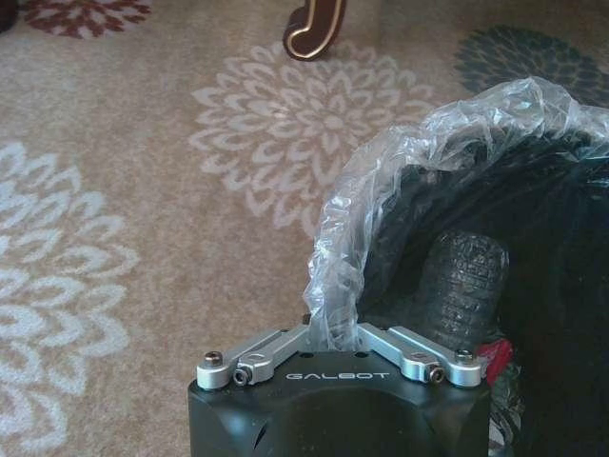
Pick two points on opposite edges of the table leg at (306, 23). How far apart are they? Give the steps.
True span ≈ 9.0 cm
Edges: (290, 18), (336, 35)
Span in pixels = √((336 − 290)² + (35 − 18)²) = 49 px
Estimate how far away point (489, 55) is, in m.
0.79
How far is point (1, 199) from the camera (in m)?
0.48
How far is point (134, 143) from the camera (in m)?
0.55
